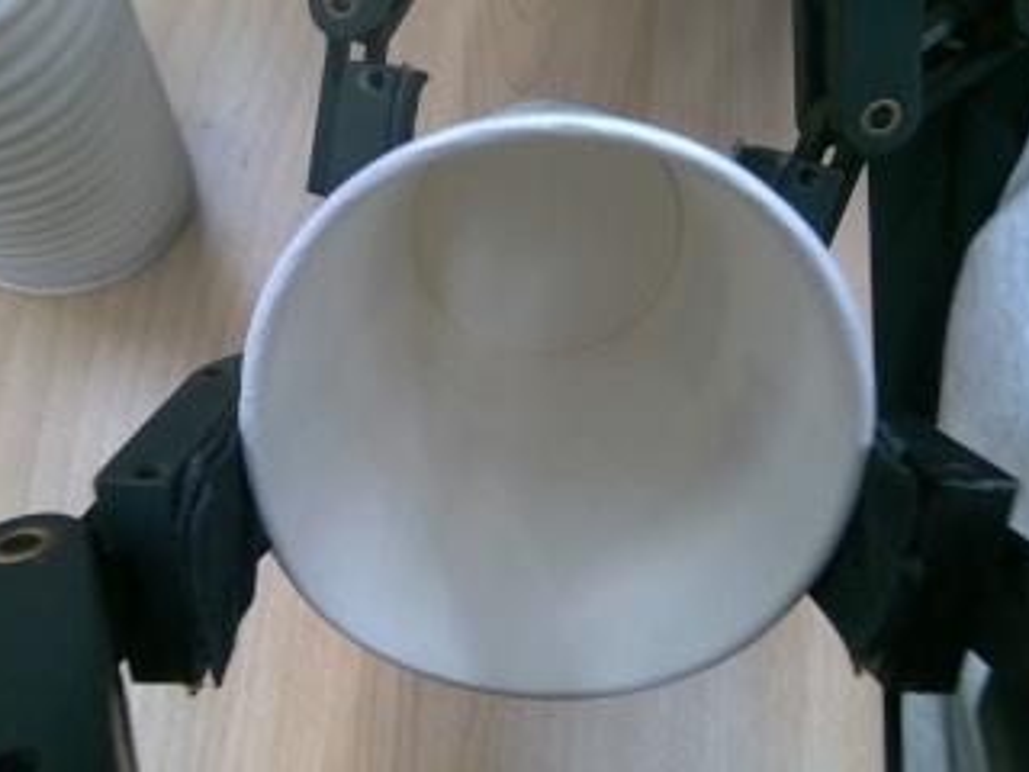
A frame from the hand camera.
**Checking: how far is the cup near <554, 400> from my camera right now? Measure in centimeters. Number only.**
13.5

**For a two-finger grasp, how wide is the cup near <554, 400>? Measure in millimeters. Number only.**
68

